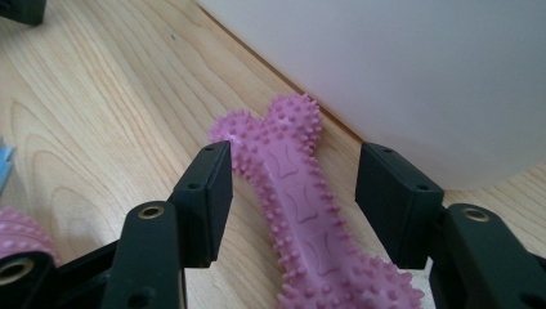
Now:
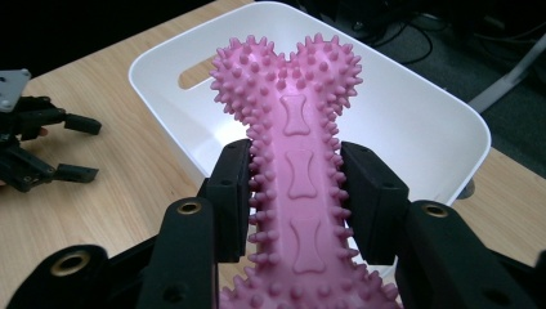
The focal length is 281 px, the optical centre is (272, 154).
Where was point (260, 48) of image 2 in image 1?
moved
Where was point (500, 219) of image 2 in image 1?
out of view
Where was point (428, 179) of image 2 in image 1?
out of view
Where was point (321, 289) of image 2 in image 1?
moved
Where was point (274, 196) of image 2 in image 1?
moved
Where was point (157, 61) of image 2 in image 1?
out of view
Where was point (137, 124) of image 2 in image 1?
out of view
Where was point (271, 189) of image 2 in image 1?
moved
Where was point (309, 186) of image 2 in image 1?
moved
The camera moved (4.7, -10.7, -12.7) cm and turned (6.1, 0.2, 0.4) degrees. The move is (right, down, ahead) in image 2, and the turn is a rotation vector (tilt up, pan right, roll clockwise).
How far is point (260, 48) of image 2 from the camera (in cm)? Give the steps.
In image 1: it moved, so can't triangulate
Estimated depth ≈ 11.3 cm
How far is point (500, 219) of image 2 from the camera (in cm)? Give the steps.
In image 1: out of view, so can't triangulate
Estimated depth ≈ 30.6 cm
